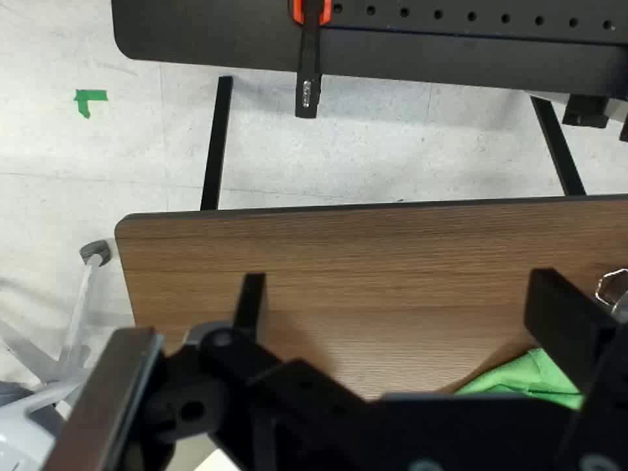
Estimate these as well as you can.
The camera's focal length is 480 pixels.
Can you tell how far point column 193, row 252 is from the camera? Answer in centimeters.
48.5

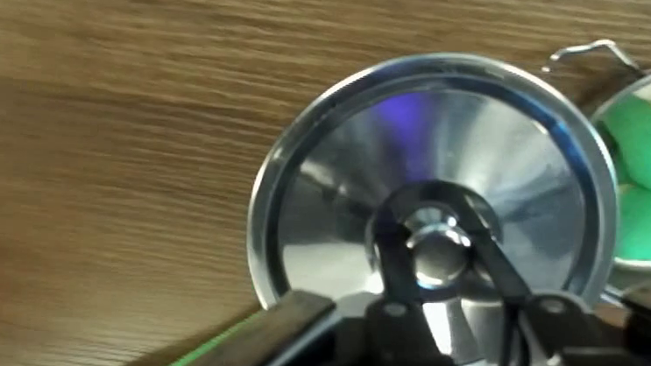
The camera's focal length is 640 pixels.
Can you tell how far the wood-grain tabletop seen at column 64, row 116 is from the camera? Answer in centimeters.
29.0

